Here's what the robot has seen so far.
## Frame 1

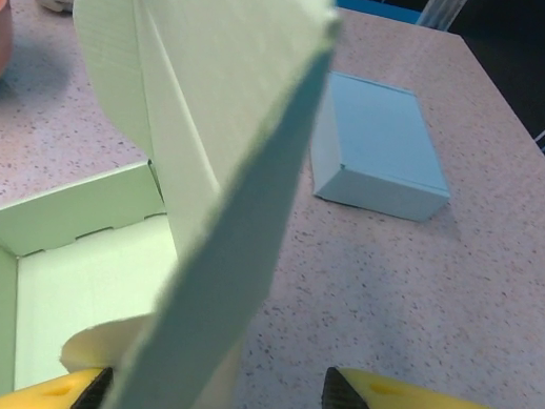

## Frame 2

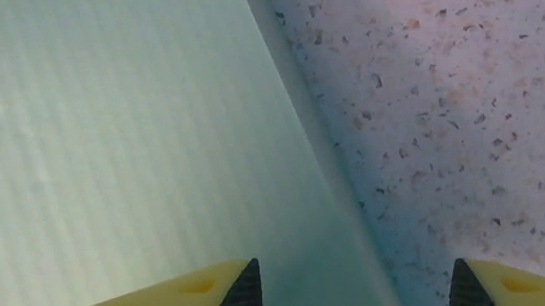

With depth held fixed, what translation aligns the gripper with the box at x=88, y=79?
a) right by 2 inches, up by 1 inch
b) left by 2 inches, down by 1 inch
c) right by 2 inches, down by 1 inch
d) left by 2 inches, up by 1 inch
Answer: d
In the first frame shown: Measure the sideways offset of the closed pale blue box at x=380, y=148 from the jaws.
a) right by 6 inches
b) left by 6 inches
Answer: a
